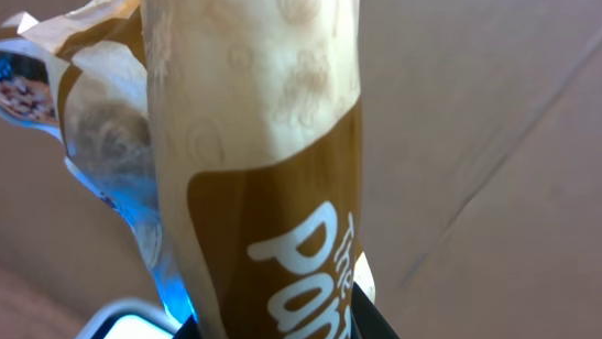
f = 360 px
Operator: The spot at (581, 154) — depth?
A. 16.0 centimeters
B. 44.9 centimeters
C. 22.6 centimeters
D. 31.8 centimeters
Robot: C. 22.6 centimeters
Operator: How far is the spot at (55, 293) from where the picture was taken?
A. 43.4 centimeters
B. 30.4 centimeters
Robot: B. 30.4 centimeters
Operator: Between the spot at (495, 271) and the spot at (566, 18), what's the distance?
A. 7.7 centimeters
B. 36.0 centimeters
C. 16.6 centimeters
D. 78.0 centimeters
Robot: C. 16.6 centimeters
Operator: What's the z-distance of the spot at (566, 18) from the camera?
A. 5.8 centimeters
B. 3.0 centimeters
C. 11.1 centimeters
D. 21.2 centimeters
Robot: D. 21.2 centimeters
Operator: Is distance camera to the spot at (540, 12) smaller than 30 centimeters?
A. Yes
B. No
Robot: A. Yes
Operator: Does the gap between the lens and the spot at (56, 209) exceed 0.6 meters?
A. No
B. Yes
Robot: A. No
